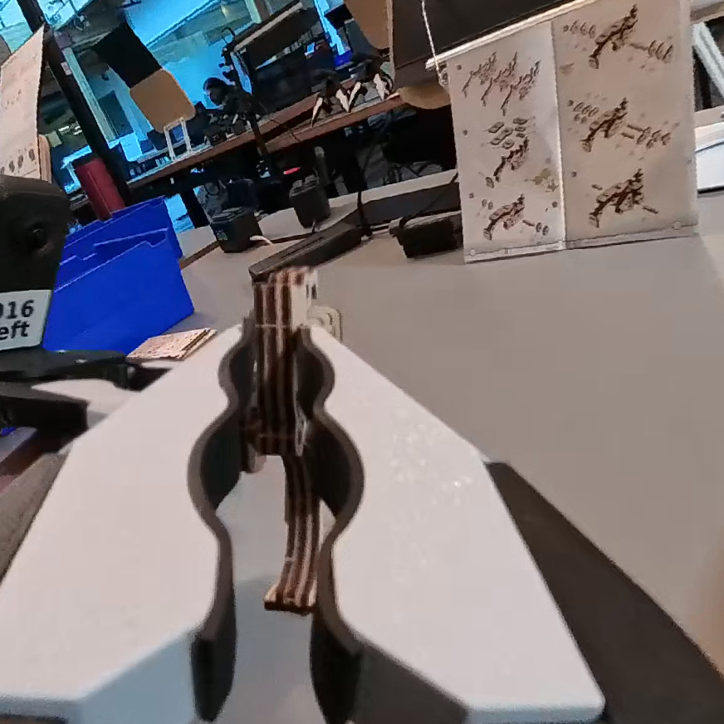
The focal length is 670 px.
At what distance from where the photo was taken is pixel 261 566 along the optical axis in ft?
1.050

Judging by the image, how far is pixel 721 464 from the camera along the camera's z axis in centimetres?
28.3

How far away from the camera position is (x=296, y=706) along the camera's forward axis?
0.786 feet

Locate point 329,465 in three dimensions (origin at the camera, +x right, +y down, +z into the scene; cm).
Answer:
(-0.6, 1.6, 10.3)

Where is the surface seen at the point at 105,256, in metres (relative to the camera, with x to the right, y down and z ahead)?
(-0.356, -0.143, 0.878)

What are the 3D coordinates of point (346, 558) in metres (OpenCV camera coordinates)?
(-0.003, 0.023, 0.079)

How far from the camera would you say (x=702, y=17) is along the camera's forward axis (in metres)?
0.476

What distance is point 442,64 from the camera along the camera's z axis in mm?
588

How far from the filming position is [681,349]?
0.364m

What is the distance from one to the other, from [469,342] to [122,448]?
1.242ft

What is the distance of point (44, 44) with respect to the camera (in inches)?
51.94

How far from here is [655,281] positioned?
17.42 inches

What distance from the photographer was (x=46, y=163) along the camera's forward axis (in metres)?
1.299
